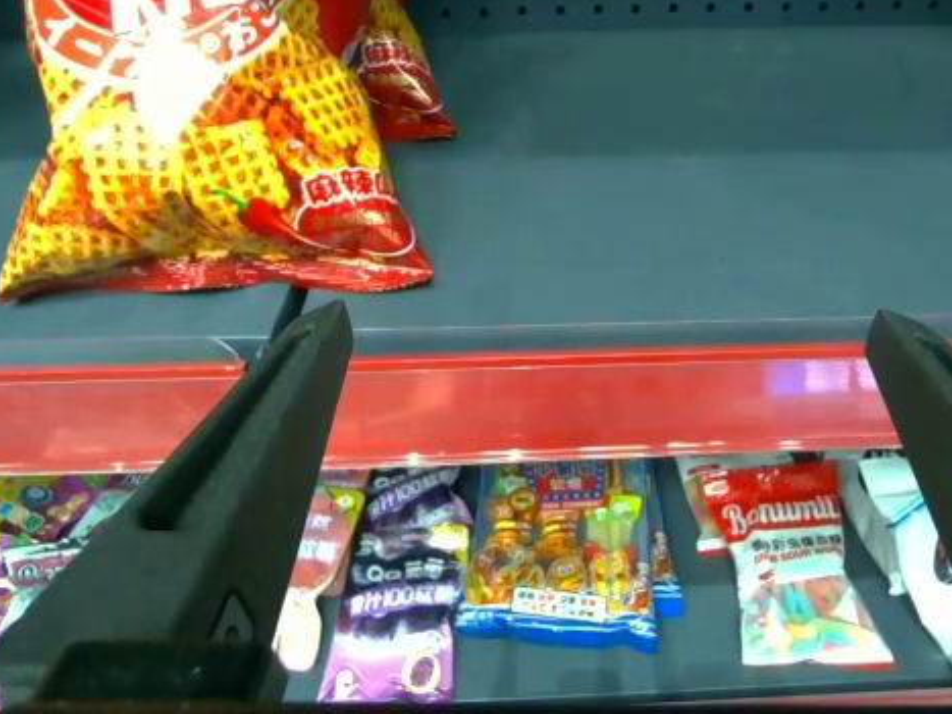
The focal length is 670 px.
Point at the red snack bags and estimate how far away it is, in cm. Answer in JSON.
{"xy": [198, 143], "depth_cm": 22.5}
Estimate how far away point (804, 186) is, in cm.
31.8
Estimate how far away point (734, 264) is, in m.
0.275
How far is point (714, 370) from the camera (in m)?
0.229
